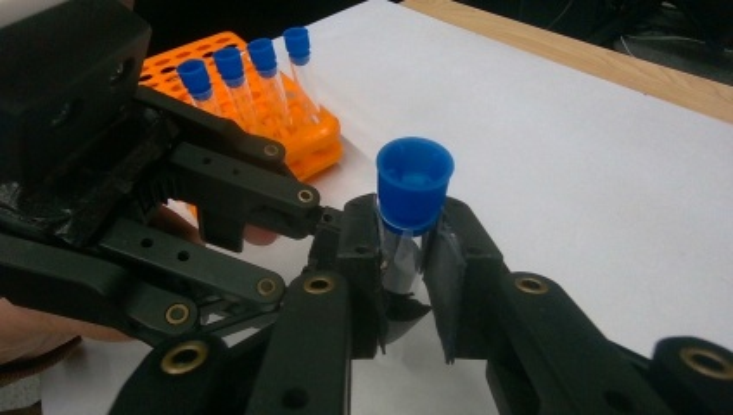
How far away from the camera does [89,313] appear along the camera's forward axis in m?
0.097

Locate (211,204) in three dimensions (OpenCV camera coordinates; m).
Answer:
(-0.055, -0.001, 0.133)

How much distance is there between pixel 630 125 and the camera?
0.314 m

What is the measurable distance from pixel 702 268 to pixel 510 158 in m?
0.140

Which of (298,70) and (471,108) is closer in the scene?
(298,70)

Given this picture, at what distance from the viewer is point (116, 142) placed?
115 mm

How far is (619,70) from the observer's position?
0.405 m

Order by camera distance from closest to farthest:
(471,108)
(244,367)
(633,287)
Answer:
1. (244,367)
2. (633,287)
3. (471,108)

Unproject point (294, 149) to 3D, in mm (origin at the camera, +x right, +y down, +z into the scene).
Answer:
(-52, -42, 274)

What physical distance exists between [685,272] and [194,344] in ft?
0.891

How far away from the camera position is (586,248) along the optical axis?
0.788ft

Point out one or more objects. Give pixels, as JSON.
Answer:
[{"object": "blue cap", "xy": [415, 184]}]

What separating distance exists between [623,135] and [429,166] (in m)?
0.312

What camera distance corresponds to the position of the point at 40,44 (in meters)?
0.087

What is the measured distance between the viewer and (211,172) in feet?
0.403

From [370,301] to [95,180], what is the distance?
8.6 cm

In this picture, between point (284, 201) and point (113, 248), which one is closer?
point (113, 248)

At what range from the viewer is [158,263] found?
0.325 ft
